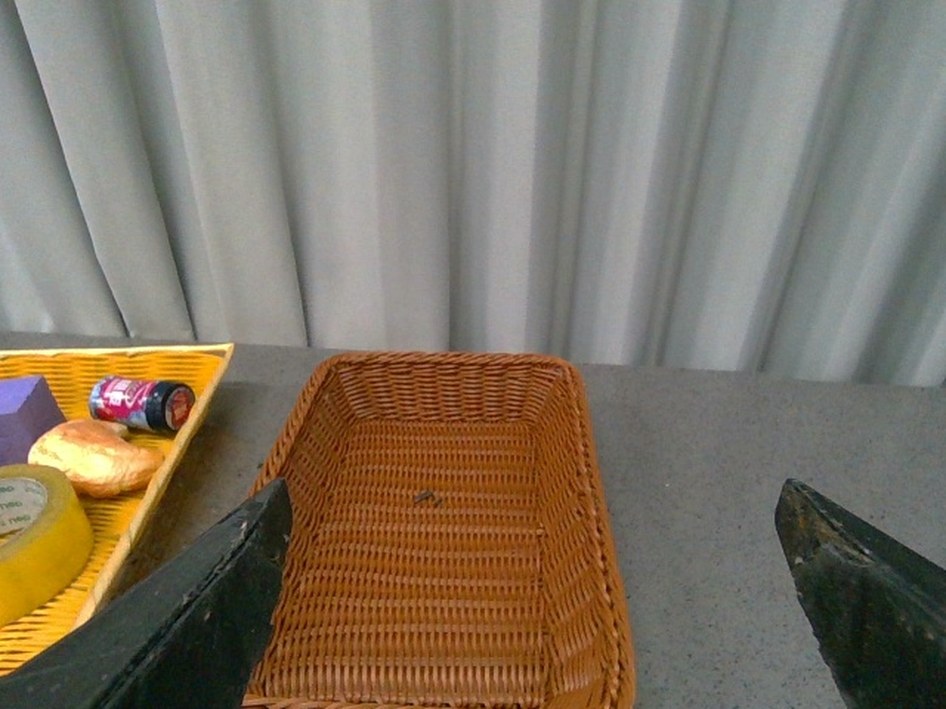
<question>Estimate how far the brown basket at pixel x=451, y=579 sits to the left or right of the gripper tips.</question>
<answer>About 0.024 meters left.</answer>
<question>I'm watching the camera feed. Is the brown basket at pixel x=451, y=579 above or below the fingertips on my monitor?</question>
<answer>The brown basket at pixel x=451, y=579 appears below the fingertips in the camera image.</answer>
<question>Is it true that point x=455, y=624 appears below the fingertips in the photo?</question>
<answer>Yes.</answer>
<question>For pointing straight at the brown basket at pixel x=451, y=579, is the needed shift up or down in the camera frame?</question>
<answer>Go down.</answer>
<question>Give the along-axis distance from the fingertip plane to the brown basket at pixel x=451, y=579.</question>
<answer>Close to 0.200 meters.</answer>
